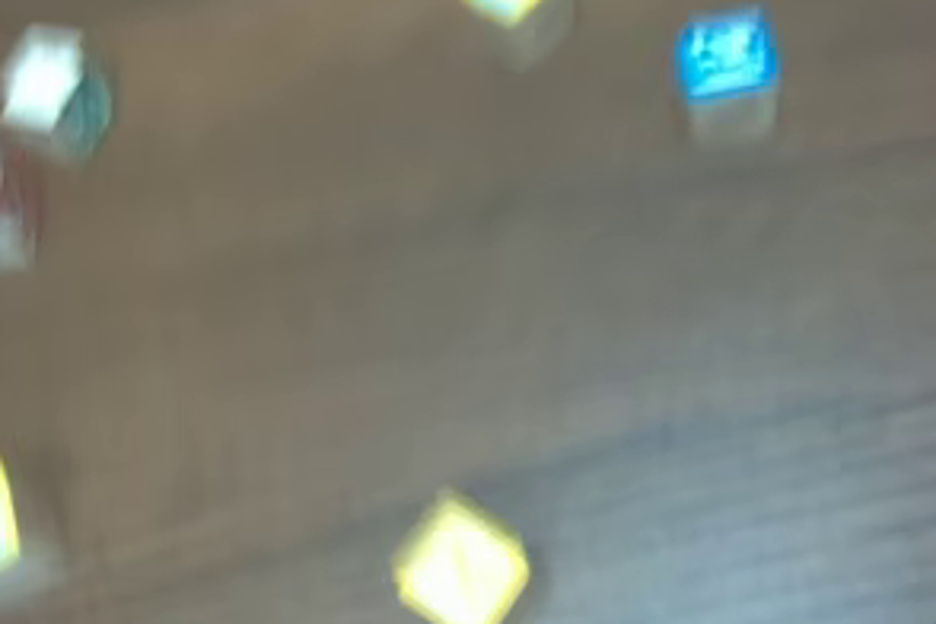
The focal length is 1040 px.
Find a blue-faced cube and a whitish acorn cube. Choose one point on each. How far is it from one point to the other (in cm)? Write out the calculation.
Blue-faced cube: at (727, 52), depth ≈ 35.2 cm
Whitish acorn cube: at (456, 565), depth ≈ 29.6 cm
Offset across the image ≈ 18.5 cm
Depth offset = 35.2 − 29.6 = 5.6 cm
Total distance = √(offset across the image² + depth offset²) = √(18.5² + 5.6²) = 19.3 cm
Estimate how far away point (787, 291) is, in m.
0.340
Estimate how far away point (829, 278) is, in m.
0.338
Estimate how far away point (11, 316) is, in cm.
41.8
